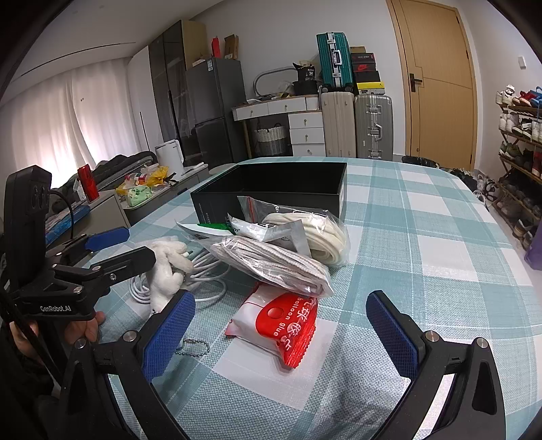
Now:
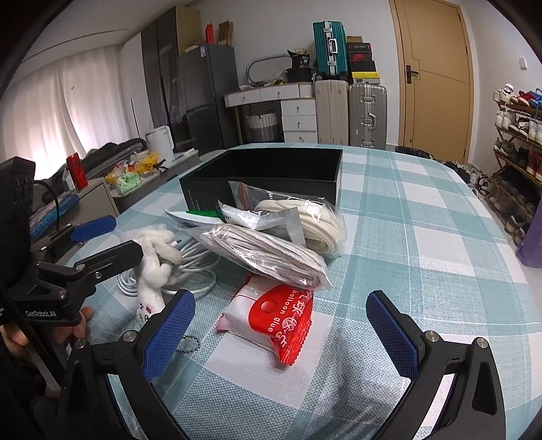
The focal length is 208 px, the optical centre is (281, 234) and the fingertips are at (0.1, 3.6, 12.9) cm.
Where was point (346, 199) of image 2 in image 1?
[352, 211]
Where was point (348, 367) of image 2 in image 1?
[350, 370]
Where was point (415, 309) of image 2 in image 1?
[418, 315]
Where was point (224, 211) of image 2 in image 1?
[234, 224]
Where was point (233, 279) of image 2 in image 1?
[242, 288]
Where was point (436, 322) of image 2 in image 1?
[438, 327]
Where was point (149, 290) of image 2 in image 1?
[162, 297]
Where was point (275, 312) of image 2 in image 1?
[280, 318]
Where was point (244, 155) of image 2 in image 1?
[251, 169]
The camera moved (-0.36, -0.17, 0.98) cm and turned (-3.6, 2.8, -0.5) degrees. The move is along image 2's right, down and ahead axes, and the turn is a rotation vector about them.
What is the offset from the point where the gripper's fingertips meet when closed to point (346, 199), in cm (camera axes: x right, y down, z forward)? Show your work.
Same point in image 1: (352, 211)
Lens distortion: small
With the camera's turn undone = (352, 211) rotated by (3.6, -2.8, 0.5) degrees = (342, 199)
Disparity in x = 342 - 346 = -4 px, too small to triangulate
Depth by eye ≈ 28.8 cm
Right of the camera ≈ 9.5 cm
Down from the camera ≈ -5.1 cm
From the fingertips = (right, down, depth) - fingertips = (9.5, -5.1, 28.8) - (0.1, 3.6, 12.9) = (9.4, -8.7, 15.9) cm
Between the fingers? no
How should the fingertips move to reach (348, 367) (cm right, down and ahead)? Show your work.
Same point in image 1: (350, 370)
Lens distortion: too large to triangulate
Depth by eye ≈ 11.2 cm
Right of the camera ≈ 4.4 cm
Down from the camera ≈ 8.8 cm
From the fingertips = (right, down, depth) - fingertips = (4.4, 8.8, 11.2) - (0.1, 3.6, 12.9) = (4.3, 5.2, -1.7) cm
Between the fingers? no
